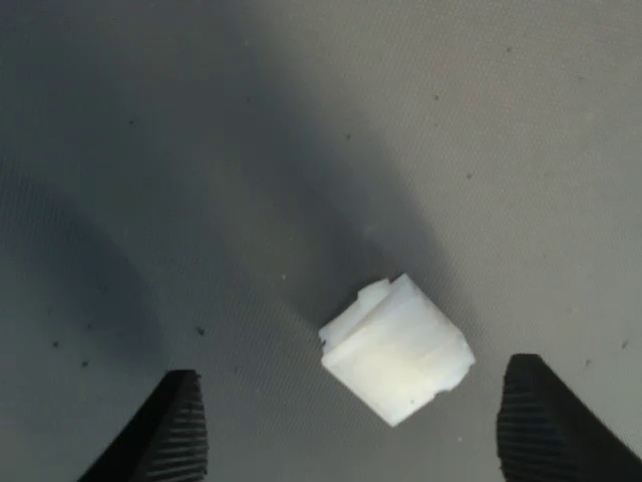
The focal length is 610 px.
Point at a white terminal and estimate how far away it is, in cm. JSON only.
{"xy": [393, 348], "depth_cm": 12.4}
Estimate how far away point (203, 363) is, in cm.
13.0
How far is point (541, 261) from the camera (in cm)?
12.9
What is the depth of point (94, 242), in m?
0.115
